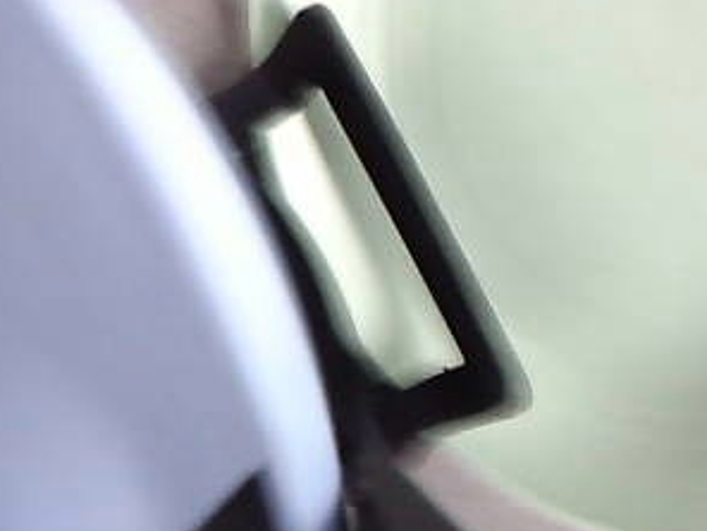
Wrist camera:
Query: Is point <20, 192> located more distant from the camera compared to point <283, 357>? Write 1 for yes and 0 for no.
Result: 1
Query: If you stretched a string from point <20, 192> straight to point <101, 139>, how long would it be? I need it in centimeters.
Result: roughly 2.0 cm
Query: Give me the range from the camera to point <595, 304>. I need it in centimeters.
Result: roughly 25.4 cm
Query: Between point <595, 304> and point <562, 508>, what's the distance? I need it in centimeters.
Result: roughly 5.0 cm
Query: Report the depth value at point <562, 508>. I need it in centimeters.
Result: roughly 26.1 cm
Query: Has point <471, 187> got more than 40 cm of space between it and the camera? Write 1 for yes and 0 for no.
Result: 0
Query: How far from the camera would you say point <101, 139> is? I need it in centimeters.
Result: roughly 14.2 cm
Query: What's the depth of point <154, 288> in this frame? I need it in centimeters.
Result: roughly 14.5 cm
